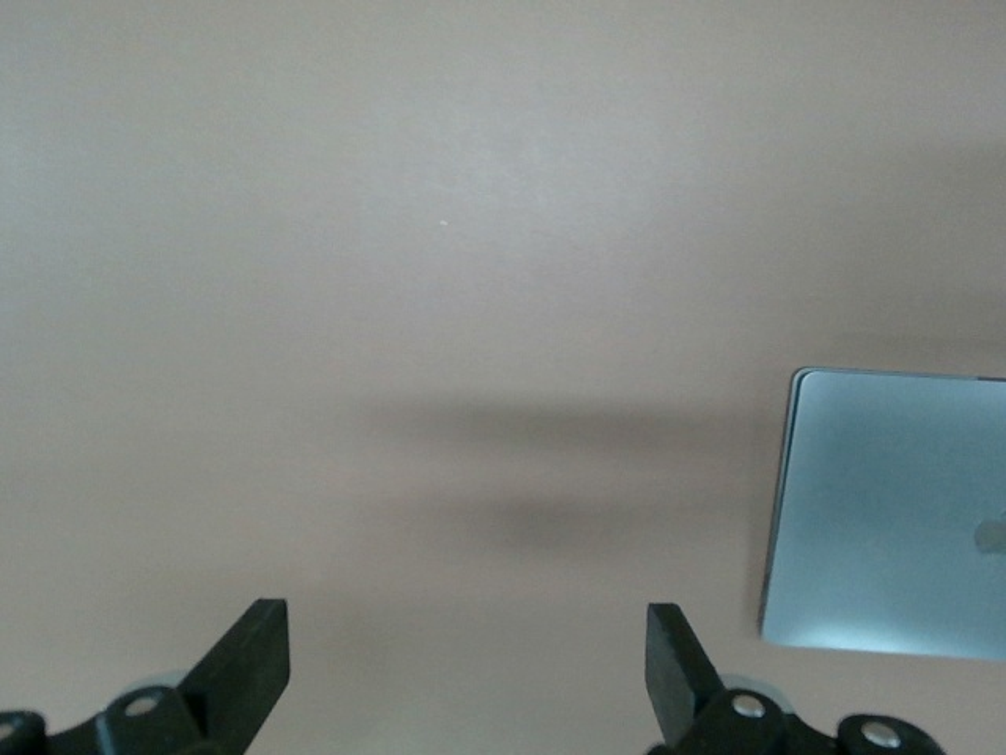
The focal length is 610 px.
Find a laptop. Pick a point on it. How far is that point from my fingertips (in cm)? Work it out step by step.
Where the fingertips would meet: at (469, 614), depth: about 16.4 cm
Laptop: at (888, 522), depth: about 43.5 cm
Ahead = object depth - fingertip depth = 43.5 - 16.4 = 27.1 cm
Right of the fingertips: about 28.5 cm
Down from the fingertips: about 3.8 cm
Total distance = sqrt(ahead^2 + right^2 + down^2) = sqrt(27.1^2 + 28.5^2 + 3.8^2) = 39.5 cm
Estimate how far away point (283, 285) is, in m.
0.428
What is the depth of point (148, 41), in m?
0.404
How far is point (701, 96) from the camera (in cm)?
39.9
